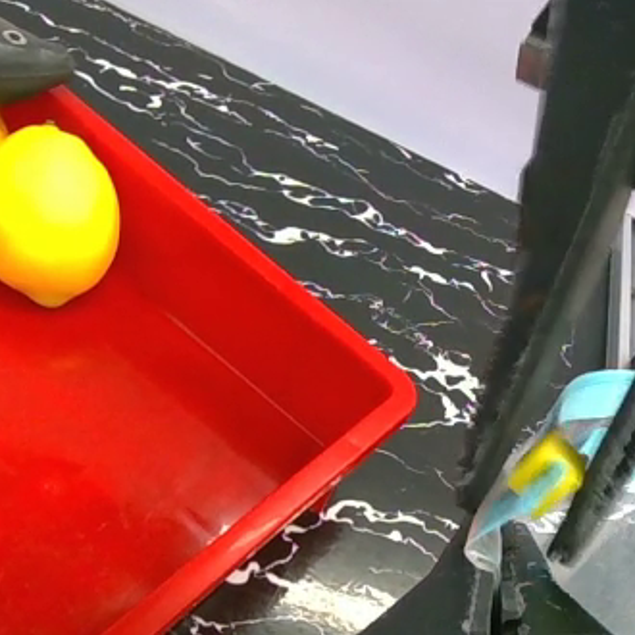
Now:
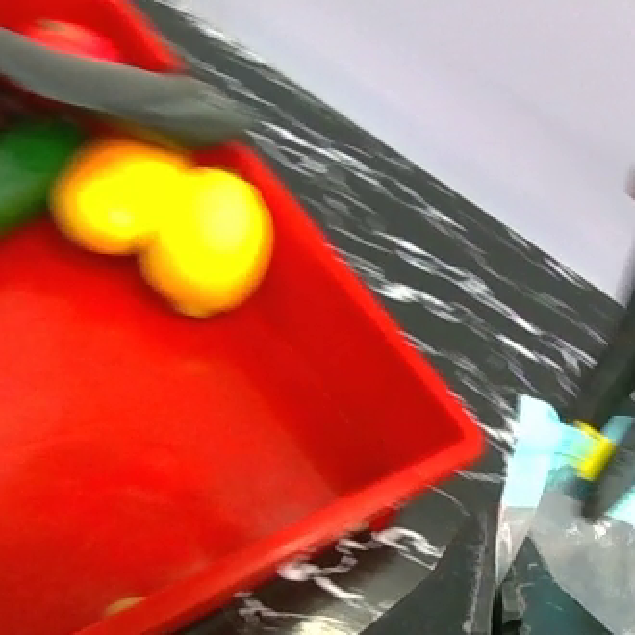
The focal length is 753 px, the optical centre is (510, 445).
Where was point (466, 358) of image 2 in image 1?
[377, 298]
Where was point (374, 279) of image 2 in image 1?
[253, 226]
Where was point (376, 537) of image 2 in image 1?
[322, 517]
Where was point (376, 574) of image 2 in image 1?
[323, 555]
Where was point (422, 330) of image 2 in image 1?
[319, 274]
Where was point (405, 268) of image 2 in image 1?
[285, 206]
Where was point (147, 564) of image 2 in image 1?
[69, 603]
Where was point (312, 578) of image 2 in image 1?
[258, 575]
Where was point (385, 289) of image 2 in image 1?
[269, 234]
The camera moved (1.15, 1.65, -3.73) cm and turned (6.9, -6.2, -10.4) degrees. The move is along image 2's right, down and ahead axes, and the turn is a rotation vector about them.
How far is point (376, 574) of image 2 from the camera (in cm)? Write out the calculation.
Same point in image 1: (323, 555)
Lens distortion: small
Corrected for the turn = (323, 555) rotated by (-6.9, 6.2, 10.4) degrees = (379, 617)
Parallax in y = 617 - 574 = 43 px
Pixels from centre = 617 - 445 = 172 px
Depth = (focal length × move down - pixels from centre × move ahead) / parallax = (753 × 1.65 - 172 × (-3.73)) / 43 = (1242.45 - (-641.56)) / 43 = 1884.01 / 43 = 43.8 cm
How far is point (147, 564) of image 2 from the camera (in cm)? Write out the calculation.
Same point in image 1: (69, 603)
Lens distortion: small
Corrected for the turn = (69, 603) rotated by (-6.9, 6.2, 10.4) degrees = (134, 614)
Parallax in y = 614 - 564 = 50 px
Pixels from centre = 614 - 445 = 169 px
Depth = (focal length × move down - pixels from centre × move ahead) / parallax = (753 × 1.65 - 169 × (-3.73)) / 50 = (1242.45 - (-630.37)) / 50 = 1872.82 / 50 = 37.5 cm
